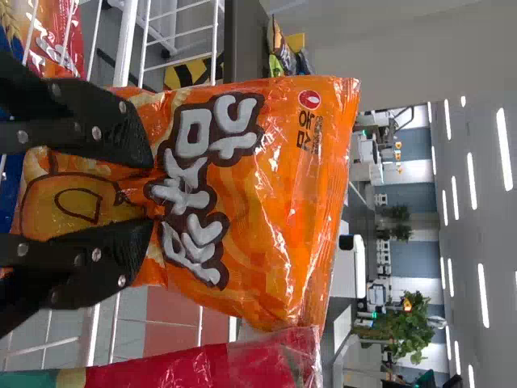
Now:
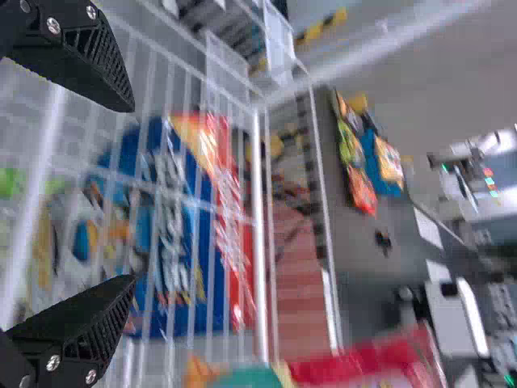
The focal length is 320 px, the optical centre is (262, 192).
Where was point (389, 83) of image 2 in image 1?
[331, 27]
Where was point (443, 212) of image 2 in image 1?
[355, 174]
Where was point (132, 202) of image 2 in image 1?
out of view
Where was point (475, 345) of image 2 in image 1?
[356, 291]
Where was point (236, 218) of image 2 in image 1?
hidden
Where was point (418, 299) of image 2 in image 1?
hidden
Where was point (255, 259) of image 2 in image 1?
hidden
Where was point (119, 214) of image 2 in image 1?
out of view
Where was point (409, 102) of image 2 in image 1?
[347, 52]
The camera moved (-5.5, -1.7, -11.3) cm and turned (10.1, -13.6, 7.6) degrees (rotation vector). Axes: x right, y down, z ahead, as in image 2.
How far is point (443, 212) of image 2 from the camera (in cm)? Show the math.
In image 1: (355, 174)
Lens distortion: small
Corrected for the turn = (355, 174) rotated by (-10.1, 13.6, -7.6) degrees = (446, 213)
Shift in x = 446 - 443 = 3 px, too small to triangulate
Estimated depth ≈ 678.7 cm
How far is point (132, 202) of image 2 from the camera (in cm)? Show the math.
In image 1: out of view, so can't triangulate
Estimated depth ≈ 38.0 cm
